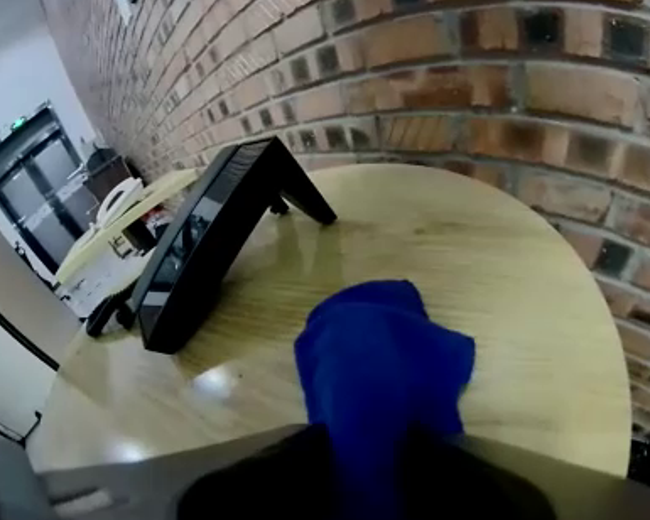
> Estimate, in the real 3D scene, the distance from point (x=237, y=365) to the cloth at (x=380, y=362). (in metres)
0.107 metres
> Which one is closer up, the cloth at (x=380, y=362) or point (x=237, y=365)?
the cloth at (x=380, y=362)
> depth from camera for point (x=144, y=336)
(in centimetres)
17.9 centimetres
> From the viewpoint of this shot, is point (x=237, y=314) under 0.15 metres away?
no
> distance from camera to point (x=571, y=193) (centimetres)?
20.9 centimetres
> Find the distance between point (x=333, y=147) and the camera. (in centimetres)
45.7 centimetres
